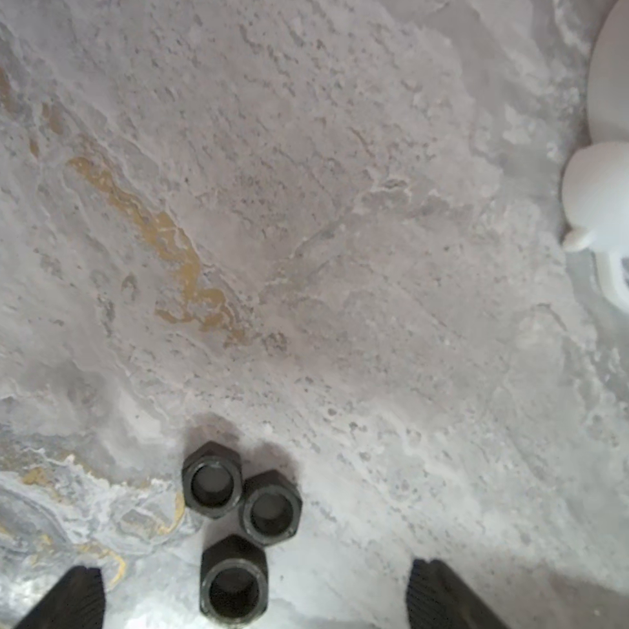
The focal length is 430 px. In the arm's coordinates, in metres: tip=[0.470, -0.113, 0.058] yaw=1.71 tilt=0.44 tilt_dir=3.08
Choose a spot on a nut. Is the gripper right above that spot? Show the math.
Nut: pixel (235, 562)
Spot straight below the gripper: (246, 509)
Offset right in the image ≈ -0.003 m
Offset up in the image ≈ -0.016 m
Image right, in the arm's axes = (cos(yaw), sin(yaw)) = (cos(1.71), sin(1.71)) = (-0.139, 0.990)
Image up, in the arm's axes = (-sin(yaw), cos(yaw)) = (-0.990, -0.139)
Move = offset right × image right + offset up × image up = -0.003 × (-0.139, 0.990) + (-0.016) × (-0.990, -0.139) = (0.016, -0.001) m
Goal = tip + move = (0.470, -0.113) + (0.016, -0.001) = (0.486, -0.114) m
Length of the move = √(0.016² + (-0.001)²) = 0.016 m
Lined up (within 0.02 m)? 0.016 < 0.02, so yes
